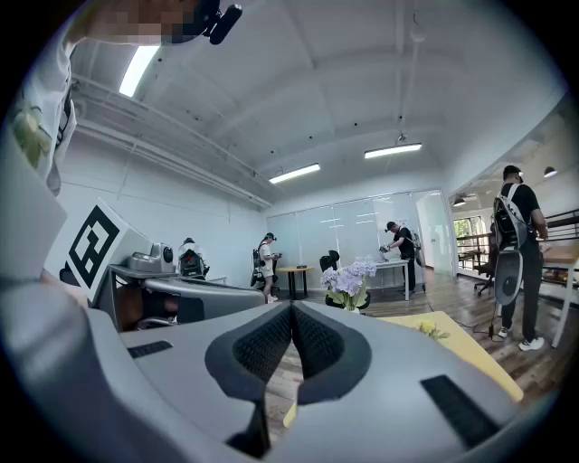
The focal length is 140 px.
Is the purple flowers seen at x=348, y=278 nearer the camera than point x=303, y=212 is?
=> Yes
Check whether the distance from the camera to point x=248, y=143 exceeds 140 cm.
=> Yes
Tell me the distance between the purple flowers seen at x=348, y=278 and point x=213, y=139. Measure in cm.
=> 401.8 cm
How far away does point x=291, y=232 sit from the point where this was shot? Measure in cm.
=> 451.1 cm
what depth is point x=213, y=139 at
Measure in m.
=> 2.745 m
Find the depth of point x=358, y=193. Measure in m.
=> 3.788 m
